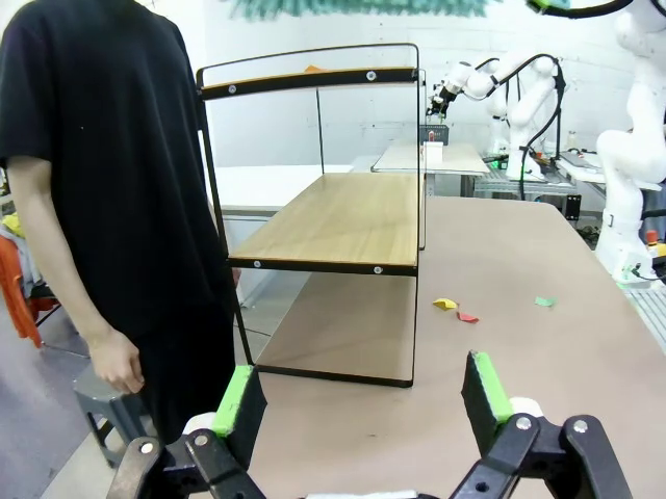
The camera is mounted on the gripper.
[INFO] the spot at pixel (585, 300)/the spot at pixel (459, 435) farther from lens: spot at pixel (585, 300)
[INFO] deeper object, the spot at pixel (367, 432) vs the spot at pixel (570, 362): spot at pixel (570, 362)
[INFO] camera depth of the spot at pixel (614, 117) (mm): 2775
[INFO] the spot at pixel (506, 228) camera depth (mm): 850
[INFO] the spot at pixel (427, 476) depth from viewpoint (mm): 309
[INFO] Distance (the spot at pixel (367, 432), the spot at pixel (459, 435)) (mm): 96
